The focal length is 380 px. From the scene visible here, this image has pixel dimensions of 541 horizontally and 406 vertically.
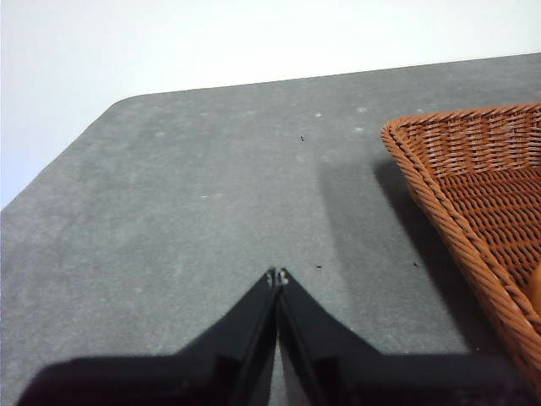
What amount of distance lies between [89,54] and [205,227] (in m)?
0.515

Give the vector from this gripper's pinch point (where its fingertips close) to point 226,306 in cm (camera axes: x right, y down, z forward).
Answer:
(-3.6, 4.8, 14.7)

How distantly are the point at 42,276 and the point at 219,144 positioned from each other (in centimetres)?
26.7

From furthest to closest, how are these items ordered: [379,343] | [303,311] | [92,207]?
[92,207], [379,343], [303,311]

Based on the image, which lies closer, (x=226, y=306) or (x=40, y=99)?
(x=226, y=306)

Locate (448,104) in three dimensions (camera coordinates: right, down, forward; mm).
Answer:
(248, -143, 557)

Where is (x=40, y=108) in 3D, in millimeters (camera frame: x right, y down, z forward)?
(-445, -179, 726)

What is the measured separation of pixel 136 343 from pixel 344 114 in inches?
16.76

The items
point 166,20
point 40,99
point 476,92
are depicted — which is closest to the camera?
point 476,92

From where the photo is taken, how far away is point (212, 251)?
1.091 ft

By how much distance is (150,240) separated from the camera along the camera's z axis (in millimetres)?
354

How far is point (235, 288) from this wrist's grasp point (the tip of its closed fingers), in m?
0.169

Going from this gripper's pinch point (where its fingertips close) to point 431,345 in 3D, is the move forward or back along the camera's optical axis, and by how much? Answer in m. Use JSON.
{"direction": "forward", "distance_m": 0.105}

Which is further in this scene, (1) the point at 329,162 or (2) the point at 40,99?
(2) the point at 40,99

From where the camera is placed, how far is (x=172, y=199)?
0.411 meters

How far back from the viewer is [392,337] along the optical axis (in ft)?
0.803

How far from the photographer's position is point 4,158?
2.311 ft

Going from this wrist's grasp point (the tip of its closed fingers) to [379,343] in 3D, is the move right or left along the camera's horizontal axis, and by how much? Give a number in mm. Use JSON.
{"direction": "right", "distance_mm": 64}

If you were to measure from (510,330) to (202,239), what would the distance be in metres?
0.245

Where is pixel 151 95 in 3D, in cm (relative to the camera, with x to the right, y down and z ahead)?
(-24.2, -21.0, 74.5)

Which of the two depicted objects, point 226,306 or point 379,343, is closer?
point 379,343

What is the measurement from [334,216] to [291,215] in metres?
0.041

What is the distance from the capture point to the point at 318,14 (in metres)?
0.674

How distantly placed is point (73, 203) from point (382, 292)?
34.0 cm

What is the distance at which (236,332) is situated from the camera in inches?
3.41

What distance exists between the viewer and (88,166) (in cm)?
49.9

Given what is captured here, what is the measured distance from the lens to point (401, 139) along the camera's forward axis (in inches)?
13.22
